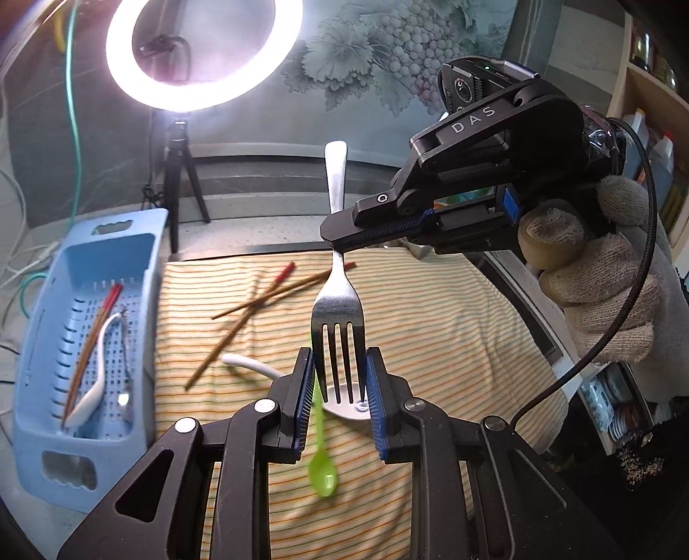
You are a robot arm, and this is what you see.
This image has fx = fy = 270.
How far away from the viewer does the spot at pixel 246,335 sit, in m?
0.272 meters
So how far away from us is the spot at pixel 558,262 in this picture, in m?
0.093 meters
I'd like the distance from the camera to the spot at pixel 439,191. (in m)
0.112 meters
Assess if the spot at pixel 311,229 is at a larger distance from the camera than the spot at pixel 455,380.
yes
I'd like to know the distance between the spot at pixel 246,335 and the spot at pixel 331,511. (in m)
0.198 meters
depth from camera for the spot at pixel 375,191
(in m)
0.573 meters
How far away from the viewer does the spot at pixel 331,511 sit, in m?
0.164 meters
